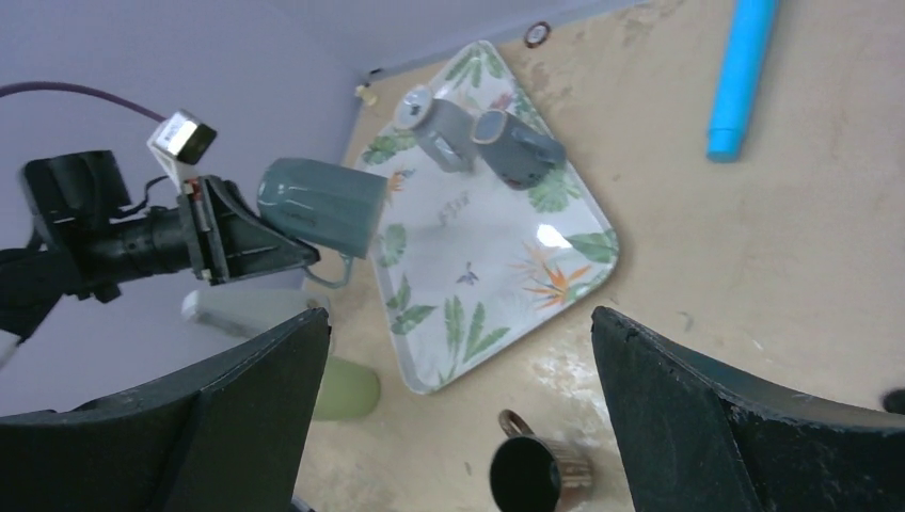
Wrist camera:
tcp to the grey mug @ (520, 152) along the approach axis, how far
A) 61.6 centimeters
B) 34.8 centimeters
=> B) 34.8 centimeters
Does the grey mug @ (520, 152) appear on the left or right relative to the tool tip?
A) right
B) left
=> A) right
